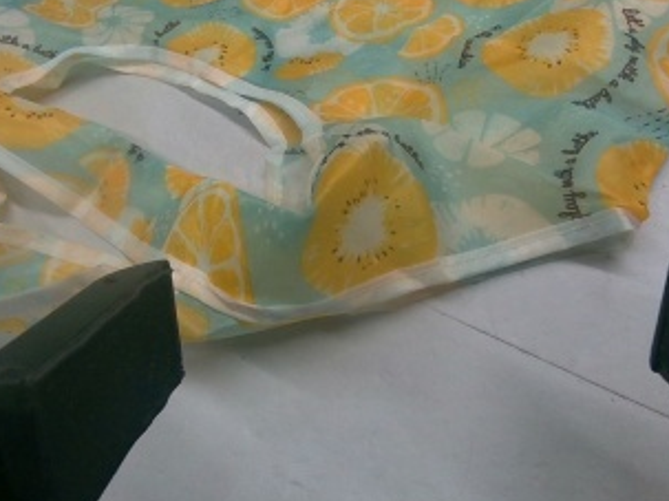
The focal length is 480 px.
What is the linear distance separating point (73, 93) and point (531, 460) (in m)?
0.259

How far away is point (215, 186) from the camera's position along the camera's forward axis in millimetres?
144

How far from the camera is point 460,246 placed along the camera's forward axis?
0.460 ft

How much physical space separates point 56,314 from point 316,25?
0.198 metres

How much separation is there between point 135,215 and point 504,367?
0.142 meters

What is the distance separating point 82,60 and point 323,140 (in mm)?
168

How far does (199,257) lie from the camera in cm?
14.3

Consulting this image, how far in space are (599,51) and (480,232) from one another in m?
0.086

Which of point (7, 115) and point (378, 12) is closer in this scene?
point (7, 115)

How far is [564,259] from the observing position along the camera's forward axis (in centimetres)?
13.8

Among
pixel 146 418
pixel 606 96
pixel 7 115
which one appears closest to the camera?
pixel 146 418

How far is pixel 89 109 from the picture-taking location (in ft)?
0.785

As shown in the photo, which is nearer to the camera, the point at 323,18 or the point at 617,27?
the point at 617,27

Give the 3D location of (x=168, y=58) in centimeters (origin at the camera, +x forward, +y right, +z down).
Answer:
(23.6, -7.9, -9.3)

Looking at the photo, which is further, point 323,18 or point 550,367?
point 323,18

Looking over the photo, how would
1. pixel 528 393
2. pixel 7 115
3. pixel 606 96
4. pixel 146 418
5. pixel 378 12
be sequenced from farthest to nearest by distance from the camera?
pixel 378 12 > pixel 7 115 > pixel 606 96 > pixel 528 393 > pixel 146 418

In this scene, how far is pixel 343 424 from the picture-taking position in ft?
0.431

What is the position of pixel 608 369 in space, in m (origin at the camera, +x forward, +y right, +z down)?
(0.121, 0.072, 0.031)

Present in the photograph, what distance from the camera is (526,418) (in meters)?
0.121

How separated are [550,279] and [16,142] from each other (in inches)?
8.07

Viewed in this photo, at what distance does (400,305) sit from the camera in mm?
143

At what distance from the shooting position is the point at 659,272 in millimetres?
130

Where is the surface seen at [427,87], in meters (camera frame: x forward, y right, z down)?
(0.188, 0.037, -0.065)
